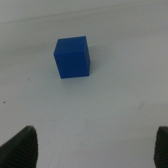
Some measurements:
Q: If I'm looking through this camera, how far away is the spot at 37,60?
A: 43.0 cm.
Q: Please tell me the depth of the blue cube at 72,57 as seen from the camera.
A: 33.8 cm.
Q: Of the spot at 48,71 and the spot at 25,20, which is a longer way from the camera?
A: The spot at 25,20.
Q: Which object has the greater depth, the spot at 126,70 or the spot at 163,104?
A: The spot at 126,70.
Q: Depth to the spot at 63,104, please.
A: 31.6 cm.
